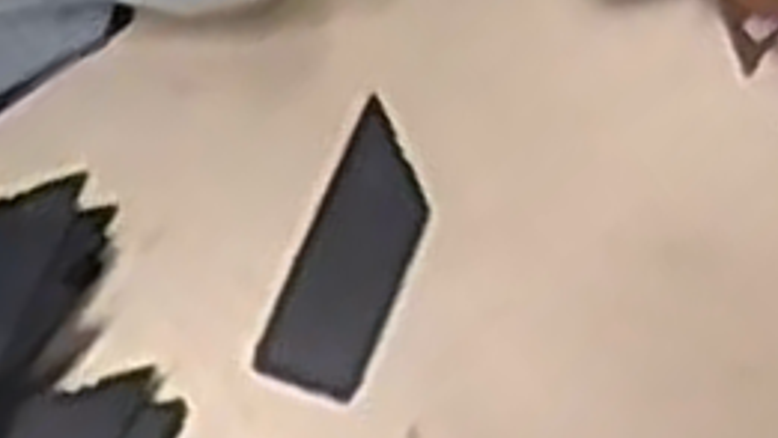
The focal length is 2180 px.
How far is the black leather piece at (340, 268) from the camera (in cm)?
46.6
